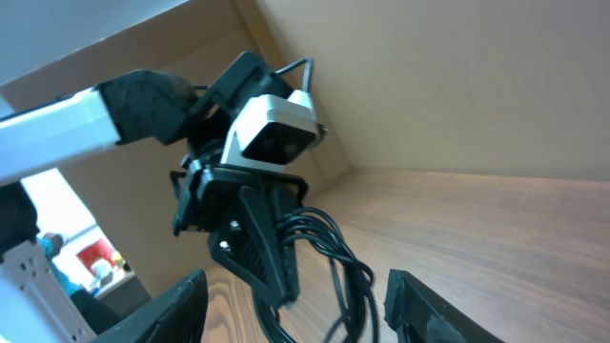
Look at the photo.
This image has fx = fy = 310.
The distance between the lens and pixel (483, 207) is 56.2 cm.
The estimated depth of pixel (34, 243) from the camera is 36.0 cm.
The actual distance between pixel (321, 314) and pixel (386, 45) is close to 58.0 cm.
Of pixel (272, 46) and pixel (107, 76), the camera is farther from pixel (272, 46).
